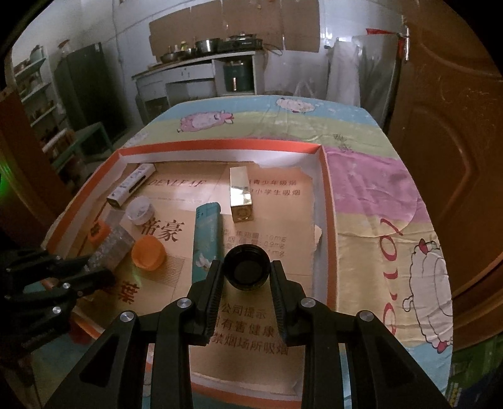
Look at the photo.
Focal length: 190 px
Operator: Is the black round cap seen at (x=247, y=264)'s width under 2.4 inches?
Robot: yes
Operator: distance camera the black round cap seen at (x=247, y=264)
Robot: Roughly 126 millimetres.
